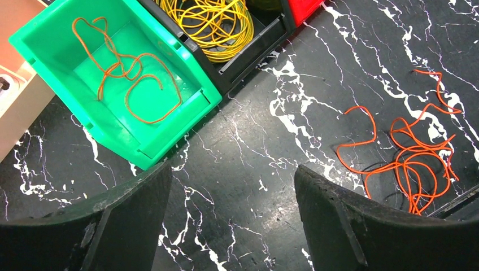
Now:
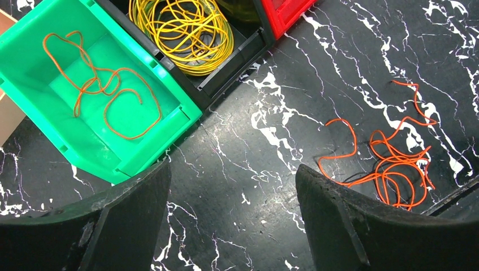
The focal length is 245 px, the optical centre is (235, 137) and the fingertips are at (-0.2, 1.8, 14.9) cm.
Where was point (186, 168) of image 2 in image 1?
[204, 153]
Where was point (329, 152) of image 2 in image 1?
[348, 140]
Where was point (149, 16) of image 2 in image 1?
[172, 4]
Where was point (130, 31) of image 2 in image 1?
[156, 14]
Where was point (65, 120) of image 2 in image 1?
[89, 102]
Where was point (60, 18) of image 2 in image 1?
[88, 3]
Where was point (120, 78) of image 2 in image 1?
[141, 64]
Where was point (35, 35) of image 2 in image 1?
[64, 19]
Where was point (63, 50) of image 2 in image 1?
[89, 35]
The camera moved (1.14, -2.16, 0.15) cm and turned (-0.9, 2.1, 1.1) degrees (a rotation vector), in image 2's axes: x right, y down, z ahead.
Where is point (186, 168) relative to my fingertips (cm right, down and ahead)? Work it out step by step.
In image 1: (204, 153)
Lens distortion: small
Without the rotation = (204, 153) rotated by (0.9, -2.1, -1.1) degrees = (195, 150)
Parallax in y = 150 - 168 = -18 px
Pixels from centre = 150 - 137 = 13 px
Depth = (focal length * move down - pixels from centre * move ahead) / parallax = (245 * (-2.16) - 13 * 0.15) / (-18) = (-529.2 - 1.95) / (-18) = -531.15 / (-18) = 29.5 cm
Right of the camera = (x - centre x) * depth / focal length = (186 - 235) * 29.5 / 245 = -5.9 cm
Down from the camera = (y - centre y) * depth / focal length = (168 - 137) * 29.5 / 245 = 3.7 cm
Offset = (right, down, depth) - fingertips = (-5.9, 3.7, 29.5) - (-0.2, 1.8, 14.9) = (-5.7, 1.9, 14.6) cm
Between the fingers? no
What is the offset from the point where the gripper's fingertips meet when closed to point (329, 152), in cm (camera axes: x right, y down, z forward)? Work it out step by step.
In image 1: (348, 140)
Lens distortion: small
Without the rotation = (348, 140) rotated by (0.9, -2.1, -1.1) degrees = (337, 134)
Parallax in y = 134 - 152 = -18 px
Pixels from centre = 134 - 137 = -3 px
Depth = (focal length * move down - pixels from centre * move ahead) / parallax = (245 * (-2.16) - (-3) * 0.15) / (-18) = (-529.2 - (-0.45)) / (-18) = -528.75 / (-18) = 29.4 cm
Right of the camera = (x - centre x) * depth / focal length = (329 - 235) * 29.4 / 245 = 11.3 cm
Down from the camera = (y - centre y) * depth / focal length = (152 - 137) * 29.4 / 245 = 1.8 cm
Offset = (right, down, depth) - fingertips = (11.3, 1.8, 29.4) - (-0.2, 1.8, 14.9) = (11.5, 0.0, 14.5) cm
Between the fingers? no
